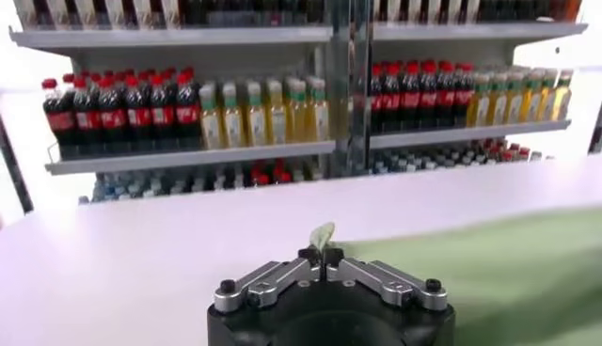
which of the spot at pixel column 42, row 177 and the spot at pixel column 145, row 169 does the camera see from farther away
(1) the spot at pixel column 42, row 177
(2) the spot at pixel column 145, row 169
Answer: 1
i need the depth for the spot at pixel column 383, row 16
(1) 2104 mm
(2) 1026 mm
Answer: 2
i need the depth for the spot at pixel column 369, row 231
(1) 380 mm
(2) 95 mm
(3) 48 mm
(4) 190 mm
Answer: 1
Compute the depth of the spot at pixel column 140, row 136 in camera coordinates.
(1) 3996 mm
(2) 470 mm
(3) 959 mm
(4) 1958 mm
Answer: 3
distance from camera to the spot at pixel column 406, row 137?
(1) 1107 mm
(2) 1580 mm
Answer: 1
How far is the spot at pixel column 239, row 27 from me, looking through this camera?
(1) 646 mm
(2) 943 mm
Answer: 2
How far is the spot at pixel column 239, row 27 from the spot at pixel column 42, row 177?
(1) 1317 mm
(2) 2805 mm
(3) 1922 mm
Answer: 1
